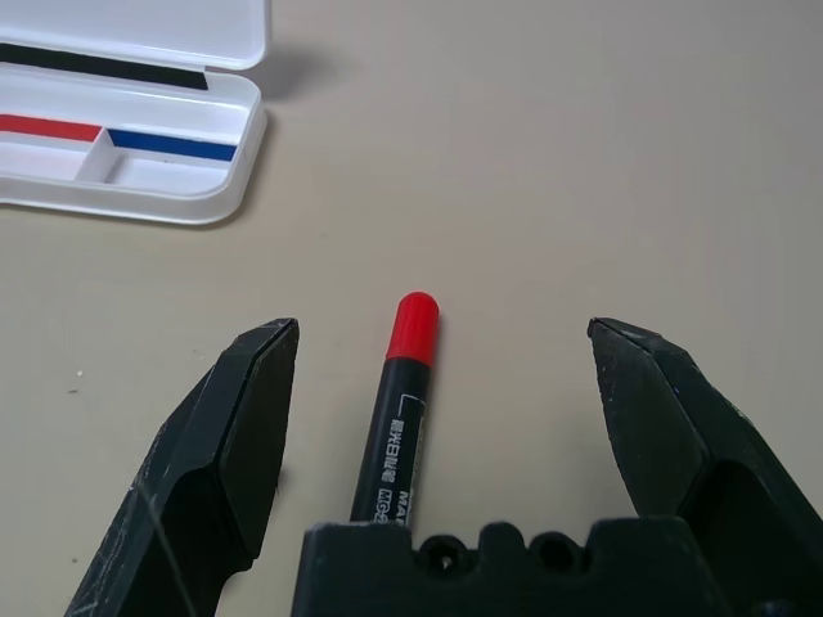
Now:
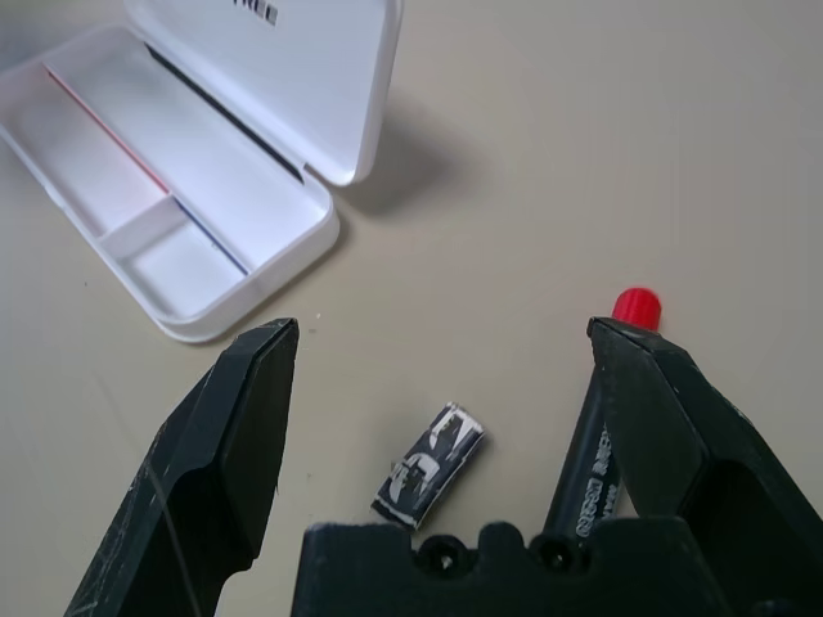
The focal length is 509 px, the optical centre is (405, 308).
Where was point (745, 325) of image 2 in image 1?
[515, 312]
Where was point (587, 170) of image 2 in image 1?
[361, 185]
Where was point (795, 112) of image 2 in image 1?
[535, 121]
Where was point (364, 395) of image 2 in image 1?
[140, 453]
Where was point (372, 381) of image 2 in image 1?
[148, 436]
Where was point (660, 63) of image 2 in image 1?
[420, 83]
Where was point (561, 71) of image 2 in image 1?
[330, 94]
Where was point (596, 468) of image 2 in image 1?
[387, 477]
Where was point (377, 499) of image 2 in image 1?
hidden
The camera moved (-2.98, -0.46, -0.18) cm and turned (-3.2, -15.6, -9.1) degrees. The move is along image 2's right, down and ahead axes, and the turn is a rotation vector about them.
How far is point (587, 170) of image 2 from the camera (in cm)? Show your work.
Match in image 1: (361, 185)
Lens distortion: small
Corrected for the turn = (361, 185) rotated by (3.2, 15.6, 9.1) degrees = (524, 157)
Shift in x = 524 − 587 = -63 px
Pixels from centre = 524 − 405 = 119 px
Depth = (focal length × move right − pixels from centre × move ahead) / shift = (509 × (-2.98) − 119 × (-0.18)) / (-63) = (-1516.82 − (-21.42)) / (-63) = -1495.4 / (-63) = 23.7 cm
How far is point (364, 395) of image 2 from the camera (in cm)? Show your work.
Match in image 1: (140, 453)
Lens distortion: small
Corrected for the turn = (140, 453) rotated by (3.2, 15.6, 9.1) degrees = (284, 382)
Shift in x = 284 − 364 = -80 px
Pixels from centre = 284 − 405 = -121 px
Depth = (focal length × move right − pixels from centre × move ahead) / shift = (509 × (-2.98) − (-121) × (-0.18)) / (-80) = (-1516.82 − 21.78) / (-80) = -1538.6 / (-80) = 19.2 cm
